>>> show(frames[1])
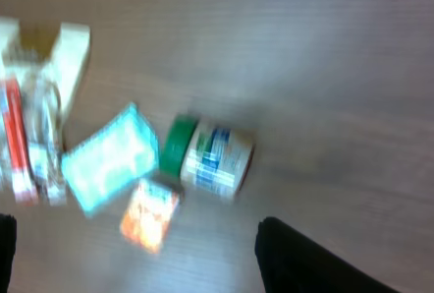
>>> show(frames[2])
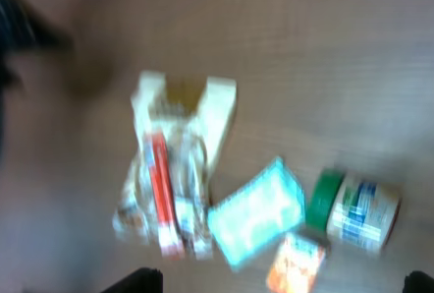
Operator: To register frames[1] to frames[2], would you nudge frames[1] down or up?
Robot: down
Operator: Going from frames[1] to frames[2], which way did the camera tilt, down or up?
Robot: up
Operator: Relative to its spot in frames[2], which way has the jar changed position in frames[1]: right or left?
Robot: left
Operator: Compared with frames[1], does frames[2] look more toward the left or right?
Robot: left
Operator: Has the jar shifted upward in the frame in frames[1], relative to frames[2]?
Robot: yes
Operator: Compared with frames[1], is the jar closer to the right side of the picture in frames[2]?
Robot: yes
